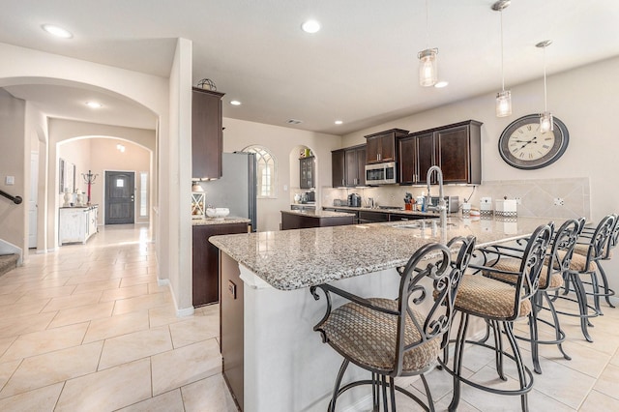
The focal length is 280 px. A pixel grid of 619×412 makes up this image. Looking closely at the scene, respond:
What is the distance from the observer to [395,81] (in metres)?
3.59

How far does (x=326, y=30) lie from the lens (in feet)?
8.05

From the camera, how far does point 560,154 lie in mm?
3281

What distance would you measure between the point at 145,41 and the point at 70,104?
3.02 meters

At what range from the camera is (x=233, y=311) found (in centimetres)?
144

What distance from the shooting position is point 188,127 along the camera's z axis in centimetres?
259

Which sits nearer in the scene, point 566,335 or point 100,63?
point 566,335

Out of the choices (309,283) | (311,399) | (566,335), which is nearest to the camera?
(309,283)

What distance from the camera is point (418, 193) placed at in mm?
5062

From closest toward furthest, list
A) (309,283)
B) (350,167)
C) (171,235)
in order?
(309,283) < (171,235) < (350,167)

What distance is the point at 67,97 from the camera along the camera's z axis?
4184 mm

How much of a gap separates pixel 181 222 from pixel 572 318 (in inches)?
149

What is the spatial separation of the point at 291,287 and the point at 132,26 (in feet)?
9.29

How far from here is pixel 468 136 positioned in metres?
3.92

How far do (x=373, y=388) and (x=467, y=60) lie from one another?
130 inches

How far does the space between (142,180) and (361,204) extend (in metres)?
8.49

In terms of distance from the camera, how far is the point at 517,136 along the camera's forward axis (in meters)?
3.65

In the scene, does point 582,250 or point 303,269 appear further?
point 582,250

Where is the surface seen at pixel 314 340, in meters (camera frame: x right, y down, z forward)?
(0.03, 0.64, 1.30)

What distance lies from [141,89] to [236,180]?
1570 millimetres

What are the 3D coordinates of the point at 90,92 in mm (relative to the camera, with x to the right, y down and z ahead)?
(-3186, -1653, 4000)

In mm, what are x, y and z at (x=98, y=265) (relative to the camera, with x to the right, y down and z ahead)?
(-3304, 930, 4301)

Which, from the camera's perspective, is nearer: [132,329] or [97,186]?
[132,329]
